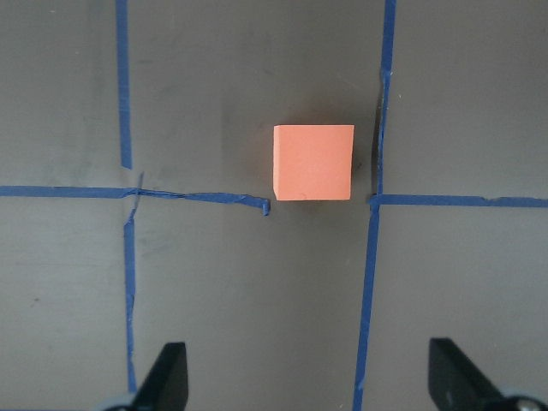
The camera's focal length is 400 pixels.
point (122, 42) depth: 352 millimeters.
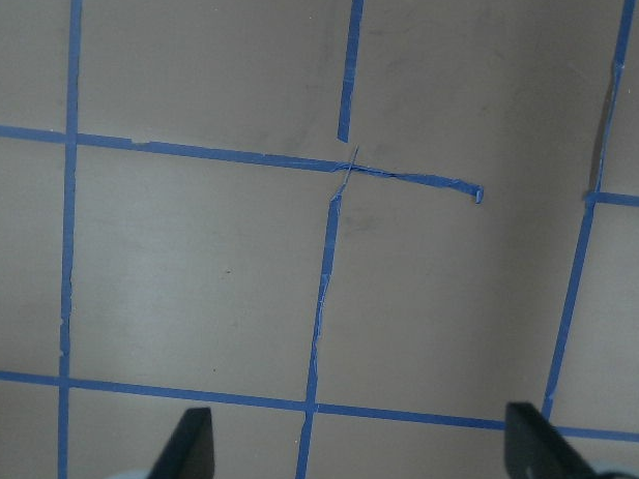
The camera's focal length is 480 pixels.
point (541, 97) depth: 435 millimeters.
